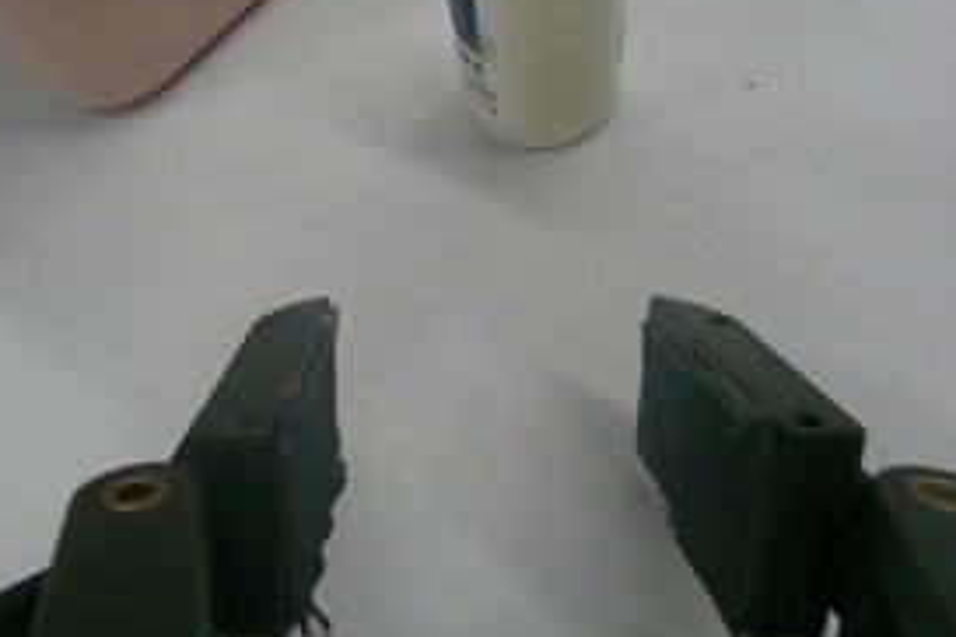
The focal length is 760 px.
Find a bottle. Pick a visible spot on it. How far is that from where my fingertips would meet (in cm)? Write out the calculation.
Where the fingertips would meet: at (486, 358), depth ≈ 11.2 cm
Bottle: at (534, 8), depth ≈ 12.1 cm
Forward = object depth - fingertip depth = 12.1 - 11.2 = 0.9 cm
Right of the fingertips ≈ 0.8 cm
Down from the fingertips ≈ -5.5 cm
Total distance = √(forward² + right² + down²) = √(0.9² + 0.8² + (-5.5)²) = 5.6 cm
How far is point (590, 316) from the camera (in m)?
0.133
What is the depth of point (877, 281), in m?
0.127
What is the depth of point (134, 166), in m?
0.170
